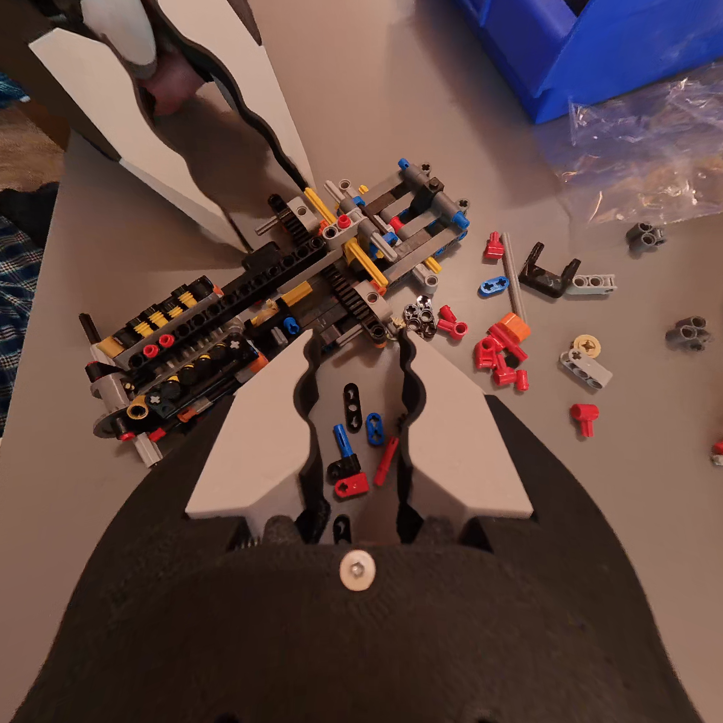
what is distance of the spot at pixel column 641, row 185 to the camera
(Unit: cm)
16.8 cm
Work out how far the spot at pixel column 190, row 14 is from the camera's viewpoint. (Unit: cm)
12.7 cm
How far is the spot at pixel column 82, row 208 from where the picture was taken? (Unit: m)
0.196 m
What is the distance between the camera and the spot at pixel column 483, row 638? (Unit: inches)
1.7 in
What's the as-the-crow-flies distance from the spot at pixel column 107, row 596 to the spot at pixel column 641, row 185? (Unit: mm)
266 mm
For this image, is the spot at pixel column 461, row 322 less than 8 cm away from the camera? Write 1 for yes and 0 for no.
0
